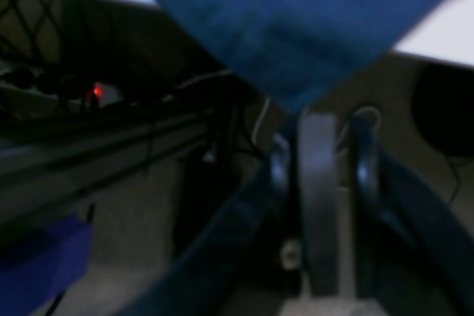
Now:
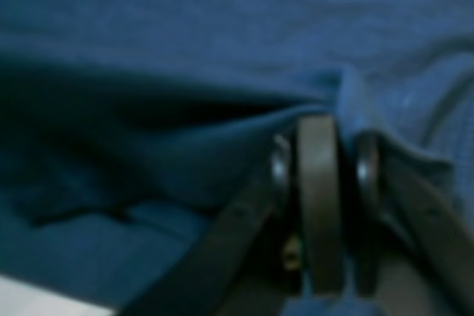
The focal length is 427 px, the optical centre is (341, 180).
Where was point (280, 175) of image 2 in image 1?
on the gripper
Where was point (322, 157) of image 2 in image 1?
moved
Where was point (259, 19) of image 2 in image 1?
out of view
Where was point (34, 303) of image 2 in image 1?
out of view
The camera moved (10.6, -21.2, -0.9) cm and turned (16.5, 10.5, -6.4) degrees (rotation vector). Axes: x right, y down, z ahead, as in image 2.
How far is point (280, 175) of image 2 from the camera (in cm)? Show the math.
Same point in image 1: it moves with the camera, so can't triangulate
Depth ~ 9.3 cm
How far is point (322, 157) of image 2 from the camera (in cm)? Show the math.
Same point in image 1: it moved, so can't triangulate
Depth ~ 9.4 cm
